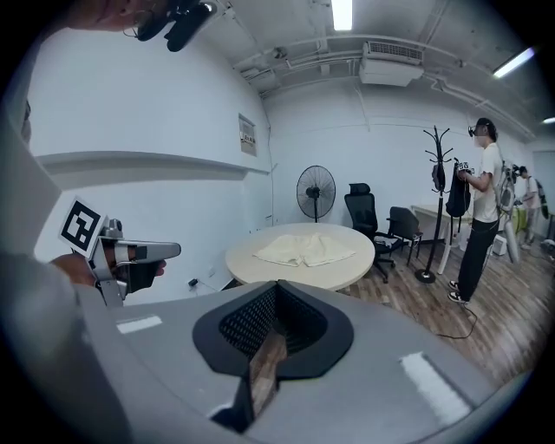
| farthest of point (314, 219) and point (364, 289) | point (314, 219) |
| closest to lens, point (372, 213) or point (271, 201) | point (372, 213) |
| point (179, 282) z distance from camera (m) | 0.87 |
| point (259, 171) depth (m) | 1.99 |
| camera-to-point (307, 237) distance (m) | 0.93 |
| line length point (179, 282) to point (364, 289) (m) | 1.79 |
